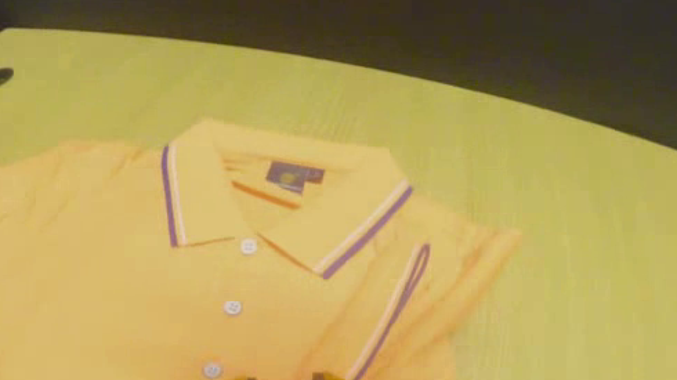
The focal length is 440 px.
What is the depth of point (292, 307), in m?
0.24
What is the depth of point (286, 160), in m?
0.33
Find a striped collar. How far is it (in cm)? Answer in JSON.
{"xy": [220, 154], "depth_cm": 32.7}
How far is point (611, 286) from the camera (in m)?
0.24
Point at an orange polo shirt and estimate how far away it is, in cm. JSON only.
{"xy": [122, 274], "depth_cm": 24.4}
